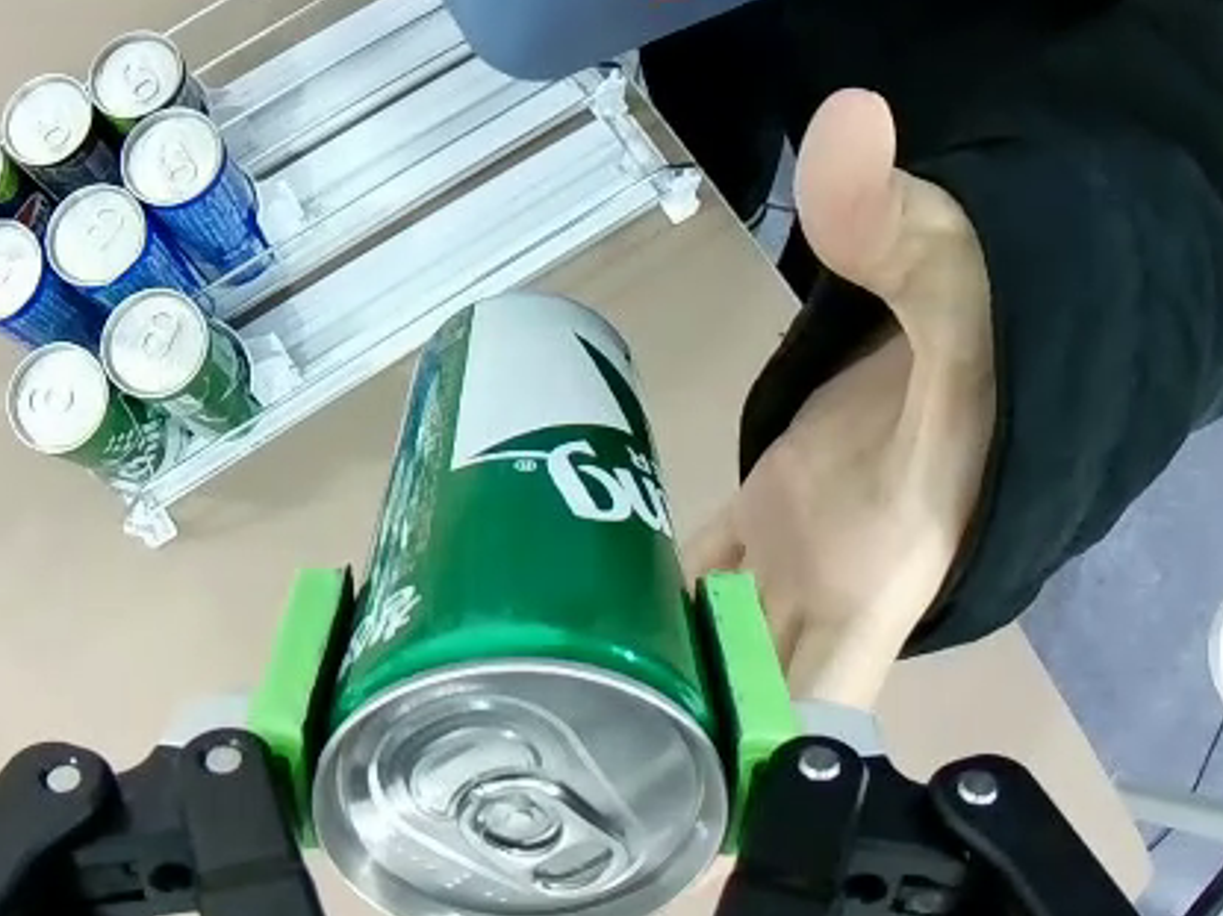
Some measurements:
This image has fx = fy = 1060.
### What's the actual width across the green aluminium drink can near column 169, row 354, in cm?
4.5 cm wide.

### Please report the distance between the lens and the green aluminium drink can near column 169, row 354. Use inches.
The depth is 18.4 in.

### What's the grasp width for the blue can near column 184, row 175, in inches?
I'd put it at 1.8 in.

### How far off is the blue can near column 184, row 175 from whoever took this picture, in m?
About 0.491 m.

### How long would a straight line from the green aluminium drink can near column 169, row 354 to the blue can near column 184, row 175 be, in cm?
Around 8.9 cm, point to point.

